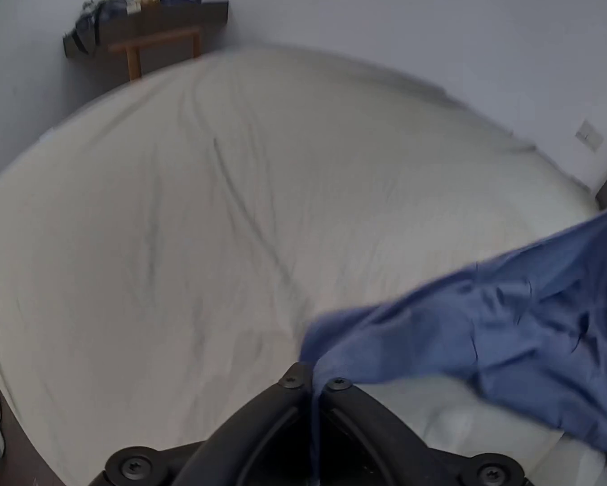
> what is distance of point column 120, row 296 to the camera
9.8 inches.
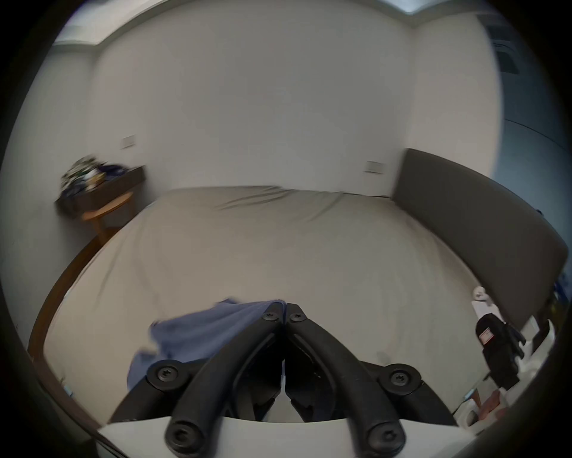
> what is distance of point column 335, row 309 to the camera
18.5 inches.
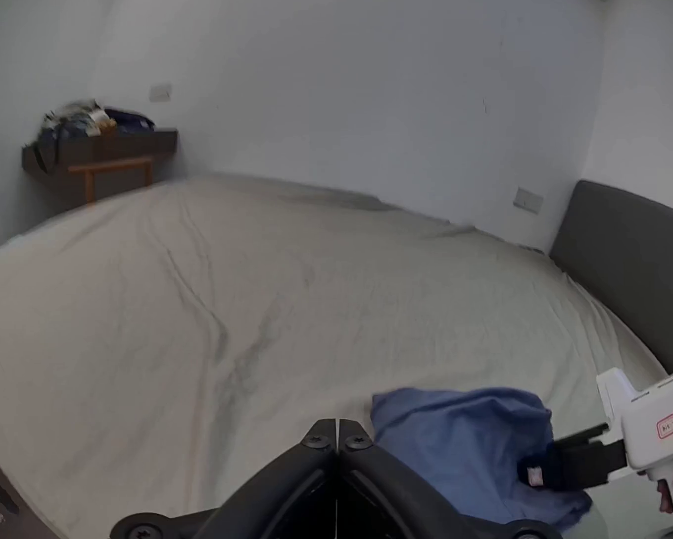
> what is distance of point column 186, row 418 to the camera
8.3 inches.
